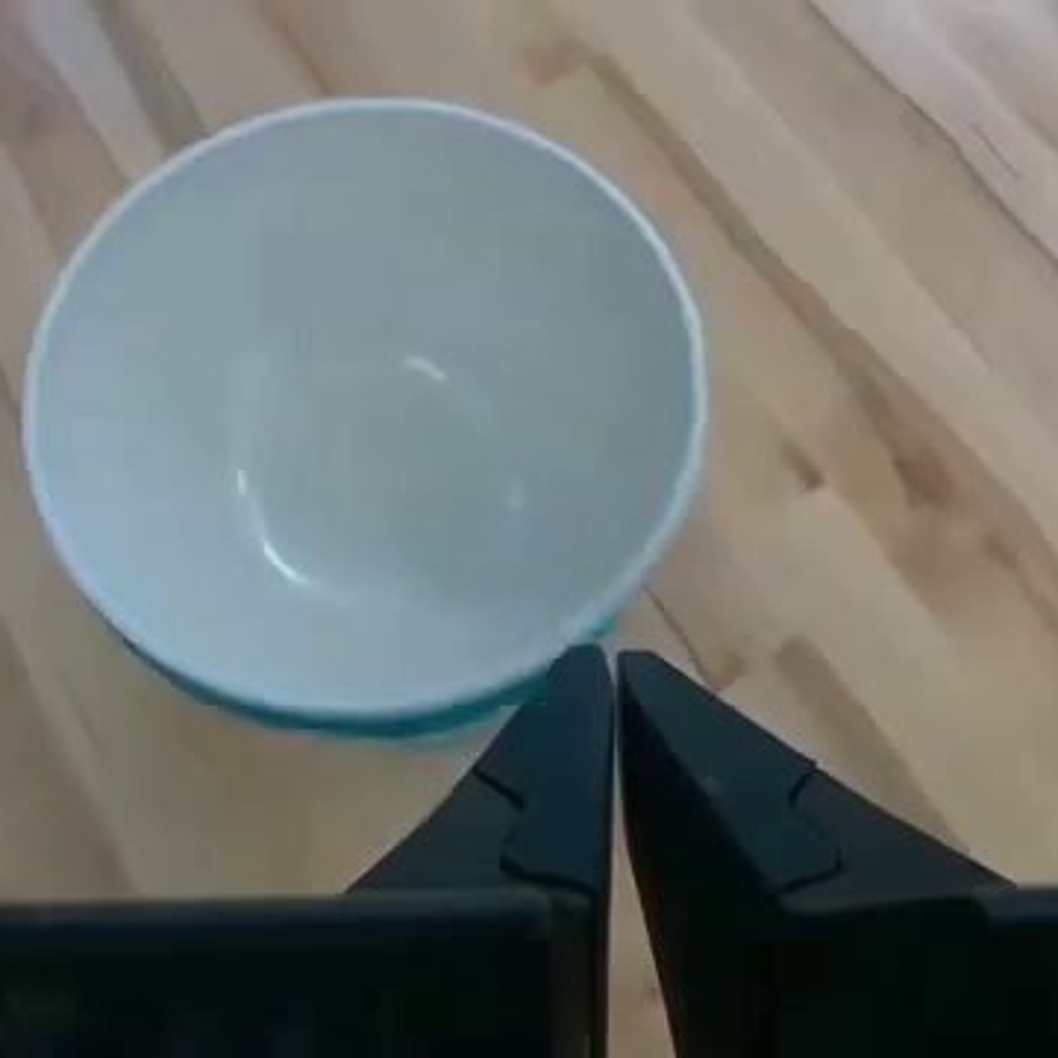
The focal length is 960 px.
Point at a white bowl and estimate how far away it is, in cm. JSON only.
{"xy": [365, 380], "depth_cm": 26.9}
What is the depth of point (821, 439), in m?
0.394
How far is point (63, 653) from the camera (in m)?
0.376
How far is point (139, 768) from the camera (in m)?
0.364
